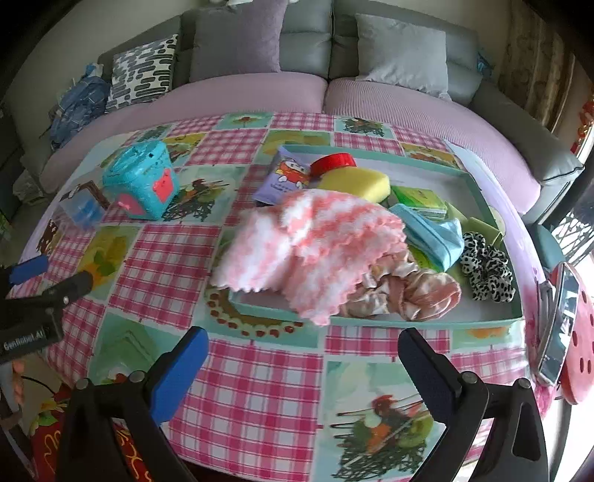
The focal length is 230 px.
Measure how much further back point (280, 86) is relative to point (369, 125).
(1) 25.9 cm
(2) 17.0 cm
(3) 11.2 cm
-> 2
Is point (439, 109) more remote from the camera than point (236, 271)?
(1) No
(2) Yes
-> 2
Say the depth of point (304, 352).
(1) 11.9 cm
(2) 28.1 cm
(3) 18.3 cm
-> 3
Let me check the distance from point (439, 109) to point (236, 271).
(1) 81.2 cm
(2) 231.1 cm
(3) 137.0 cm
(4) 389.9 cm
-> 1
